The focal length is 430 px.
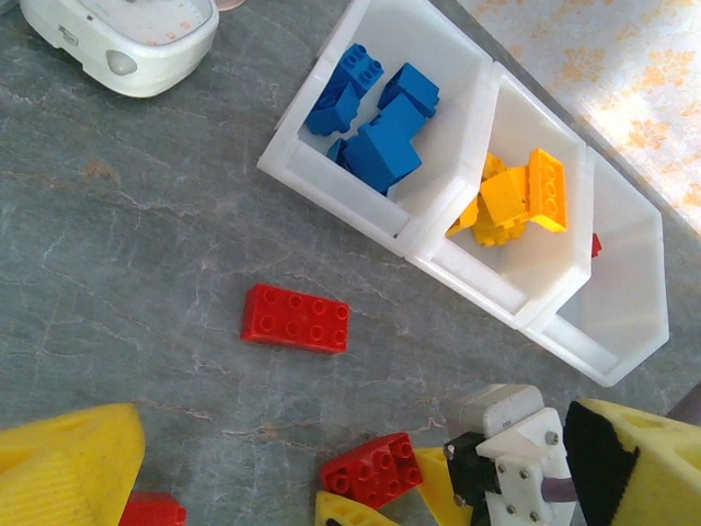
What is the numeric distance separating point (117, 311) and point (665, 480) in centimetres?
23.9

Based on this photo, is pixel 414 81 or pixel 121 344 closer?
pixel 121 344

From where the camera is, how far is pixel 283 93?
33.2 cm

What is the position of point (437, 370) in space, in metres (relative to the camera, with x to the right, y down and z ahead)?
(0.071, 0.082, 0.329)

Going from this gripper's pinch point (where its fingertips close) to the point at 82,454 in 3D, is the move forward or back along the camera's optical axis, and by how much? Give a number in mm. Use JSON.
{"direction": "back", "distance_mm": 18}

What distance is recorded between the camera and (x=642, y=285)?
0.397 metres

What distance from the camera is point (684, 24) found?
0.476 metres

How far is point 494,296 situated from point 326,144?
17.4 centimetres

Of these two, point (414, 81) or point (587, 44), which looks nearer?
point (414, 81)

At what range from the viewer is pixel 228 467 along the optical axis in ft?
0.776

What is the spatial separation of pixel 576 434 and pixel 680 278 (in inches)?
25.73

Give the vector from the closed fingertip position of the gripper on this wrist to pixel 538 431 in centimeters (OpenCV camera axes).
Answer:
(7.7, 3.3, 7.9)

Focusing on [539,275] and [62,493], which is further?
[539,275]

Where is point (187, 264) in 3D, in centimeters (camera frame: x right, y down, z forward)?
(-9.4, 0.0, 25.8)

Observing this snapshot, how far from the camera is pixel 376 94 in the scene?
37.8 cm

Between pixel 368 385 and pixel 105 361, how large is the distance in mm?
162

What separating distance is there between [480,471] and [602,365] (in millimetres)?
266

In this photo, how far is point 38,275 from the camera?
21.8cm

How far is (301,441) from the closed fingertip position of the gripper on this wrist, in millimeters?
185

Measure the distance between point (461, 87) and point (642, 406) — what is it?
384mm

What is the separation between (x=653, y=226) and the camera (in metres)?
0.418

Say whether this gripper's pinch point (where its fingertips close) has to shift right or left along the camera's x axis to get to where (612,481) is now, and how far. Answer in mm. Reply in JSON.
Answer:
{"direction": "right", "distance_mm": 47}

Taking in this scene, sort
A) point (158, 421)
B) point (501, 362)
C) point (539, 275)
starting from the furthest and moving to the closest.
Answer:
1. point (501, 362)
2. point (539, 275)
3. point (158, 421)

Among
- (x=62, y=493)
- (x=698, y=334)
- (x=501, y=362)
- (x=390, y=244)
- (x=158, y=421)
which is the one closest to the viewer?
(x=62, y=493)

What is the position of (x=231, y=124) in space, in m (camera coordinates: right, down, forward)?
(-0.079, -0.098, 0.301)

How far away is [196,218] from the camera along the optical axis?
0.880 feet

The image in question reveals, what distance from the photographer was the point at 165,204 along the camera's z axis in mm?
261
